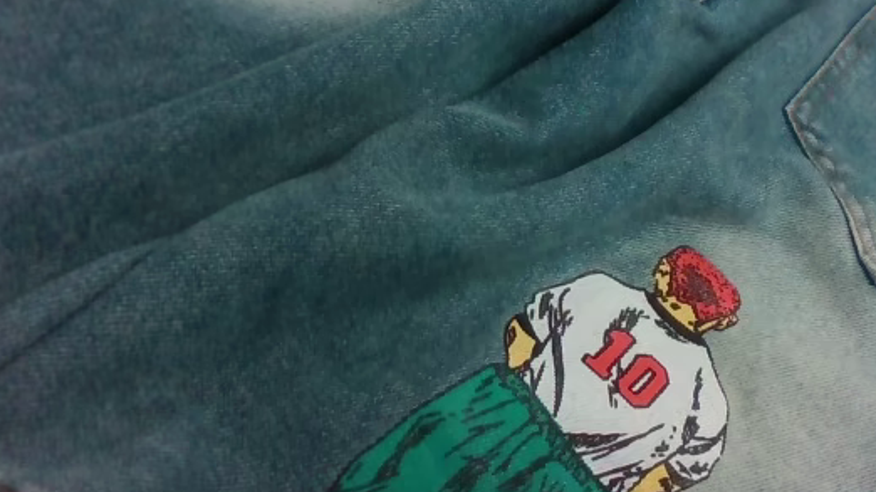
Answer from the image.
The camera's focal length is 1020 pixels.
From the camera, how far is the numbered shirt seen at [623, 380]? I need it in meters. From the lens, the numbered shirt seen at [623, 380] is about 0.251 metres away.
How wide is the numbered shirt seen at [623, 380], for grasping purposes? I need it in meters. Edge to edge, the numbered shirt seen at [623, 380] spans 0.057 metres.
